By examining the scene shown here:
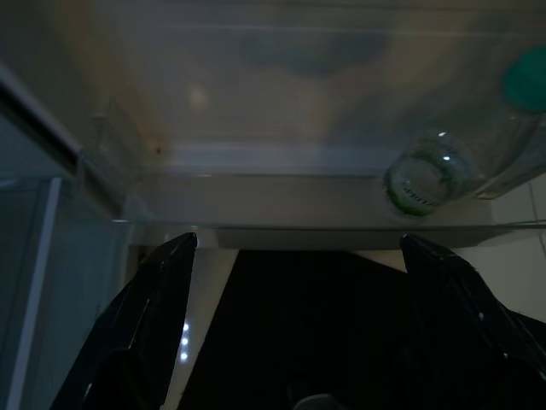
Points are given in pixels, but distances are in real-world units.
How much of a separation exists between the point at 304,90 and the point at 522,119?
16.3 cm

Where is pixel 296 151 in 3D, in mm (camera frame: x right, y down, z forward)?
(23, -58, 363)

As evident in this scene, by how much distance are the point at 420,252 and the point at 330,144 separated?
0.27 metres

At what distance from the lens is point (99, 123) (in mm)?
297

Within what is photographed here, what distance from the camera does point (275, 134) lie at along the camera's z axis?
1.135ft

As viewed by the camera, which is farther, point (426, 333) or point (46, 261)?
point (46, 261)

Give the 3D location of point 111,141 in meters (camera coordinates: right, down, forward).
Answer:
(-0.153, -0.060, 0.313)

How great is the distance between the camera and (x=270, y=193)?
1.207 feet

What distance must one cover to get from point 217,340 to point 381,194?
1.506ft

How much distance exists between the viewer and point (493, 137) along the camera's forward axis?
0.674 feet

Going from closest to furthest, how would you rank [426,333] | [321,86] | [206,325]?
[426,333]
[321,86]
[206,325]

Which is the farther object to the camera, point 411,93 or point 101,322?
point 411,93

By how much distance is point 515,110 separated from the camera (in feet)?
0.59

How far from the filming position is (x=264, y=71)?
0.27 metres

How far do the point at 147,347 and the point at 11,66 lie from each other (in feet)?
0.77

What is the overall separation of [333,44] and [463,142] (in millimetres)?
115

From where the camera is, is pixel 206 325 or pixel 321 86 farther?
pixel 206 325

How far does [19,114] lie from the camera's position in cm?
29.1

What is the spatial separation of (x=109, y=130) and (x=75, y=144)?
0.03 metres

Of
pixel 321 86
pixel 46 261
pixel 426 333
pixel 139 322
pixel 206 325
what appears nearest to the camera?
pixel 139 322

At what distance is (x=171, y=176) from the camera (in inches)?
14.86

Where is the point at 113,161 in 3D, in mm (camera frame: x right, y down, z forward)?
(-158, -43, 331)

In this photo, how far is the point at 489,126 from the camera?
20.3 centimetres
